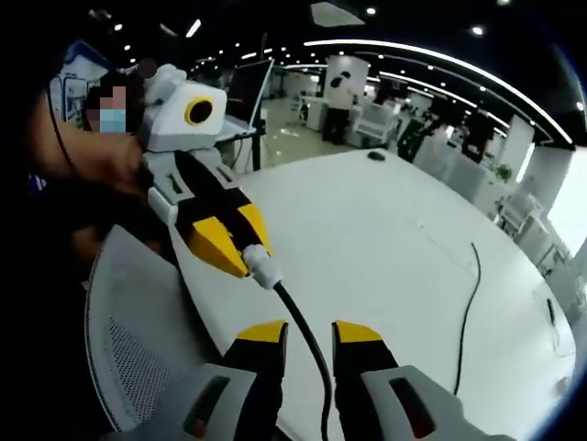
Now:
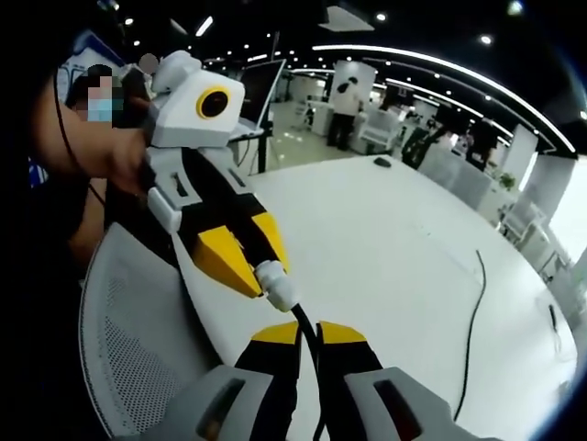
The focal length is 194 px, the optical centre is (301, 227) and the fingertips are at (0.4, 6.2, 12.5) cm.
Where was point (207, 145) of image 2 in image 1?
[197, 147]
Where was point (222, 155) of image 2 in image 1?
[210, 155]
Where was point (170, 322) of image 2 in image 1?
[169, 317]
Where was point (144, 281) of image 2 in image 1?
[145, 278]
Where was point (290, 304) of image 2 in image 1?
[272, 282]
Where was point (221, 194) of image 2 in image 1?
[211, 189]
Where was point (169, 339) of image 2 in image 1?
[169, 332]
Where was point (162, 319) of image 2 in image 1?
[162, 314]
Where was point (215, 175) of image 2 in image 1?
[205, 173]
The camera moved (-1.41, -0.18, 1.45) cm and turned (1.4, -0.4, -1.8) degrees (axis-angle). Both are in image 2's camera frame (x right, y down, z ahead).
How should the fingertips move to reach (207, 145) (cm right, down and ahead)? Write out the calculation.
Same point in image 1: (197, 147)
Lens distortion: too large to triangulate
Estimated depth ~ 14.0 cm
Right of the camera ~ -8.0 cm
Down from the camera ~ -7.0 cm
From the fingertips = (right, down, depth) - fingertips = (-8.0, -7.0, 14.0) - (0.4, 6.2, 12.5) = (-8.4, -13.2, 1.5) cm
Between the fingers? no
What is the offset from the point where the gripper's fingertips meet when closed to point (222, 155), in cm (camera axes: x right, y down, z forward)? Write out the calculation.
Same point in image 1: (210, 155)
Lens distortion: too large to triangulate
Estimated depth ~ 15.0 cm
Right of the camera ~ -6.9 cm
Down from the camera ~ -6.3 cm
From the fingertips = (right, down, depth) - fingertips = (-6.9, -6.3, 15.0) - (0.4, 6.2, 12.5) = (-7.3, -12.5, 2.5) cm
Between the fingers? no
